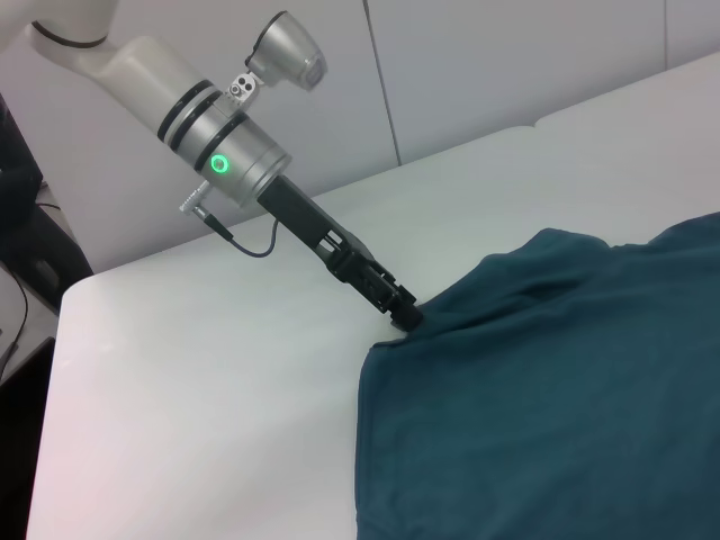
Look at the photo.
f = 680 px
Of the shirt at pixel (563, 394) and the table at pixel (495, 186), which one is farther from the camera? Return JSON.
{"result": "table"}
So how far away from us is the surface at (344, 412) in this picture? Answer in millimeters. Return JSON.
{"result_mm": 488}
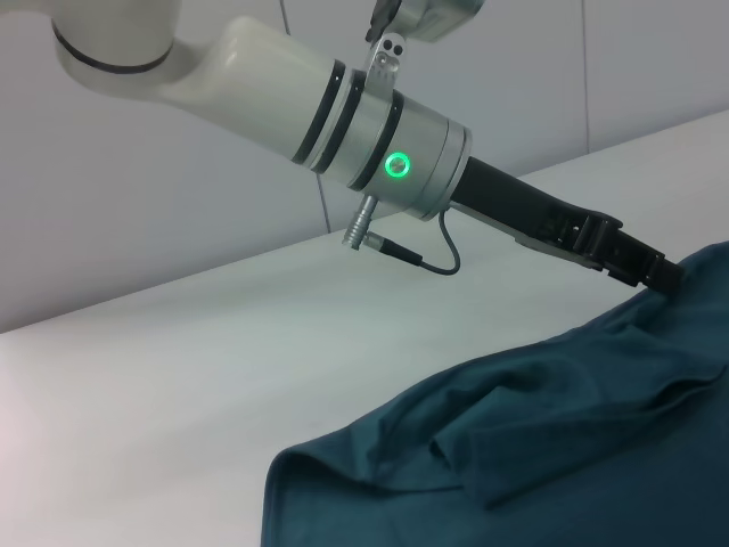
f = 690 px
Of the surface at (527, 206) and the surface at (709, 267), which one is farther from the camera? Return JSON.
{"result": "surface at (709, 267)"}
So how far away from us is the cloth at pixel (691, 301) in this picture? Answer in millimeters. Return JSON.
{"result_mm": 531}
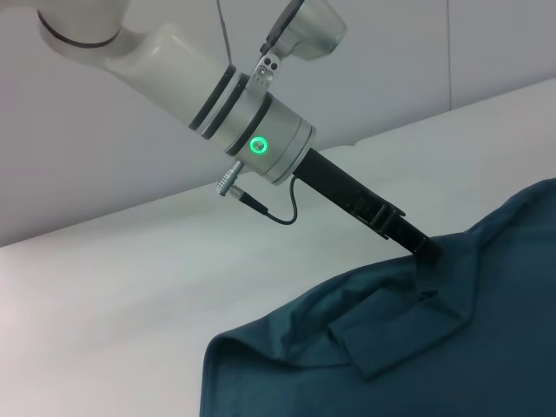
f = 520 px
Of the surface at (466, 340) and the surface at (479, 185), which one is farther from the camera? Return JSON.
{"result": "surface at (479, 185)"}
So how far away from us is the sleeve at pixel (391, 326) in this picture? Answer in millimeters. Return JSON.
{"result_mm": 426}
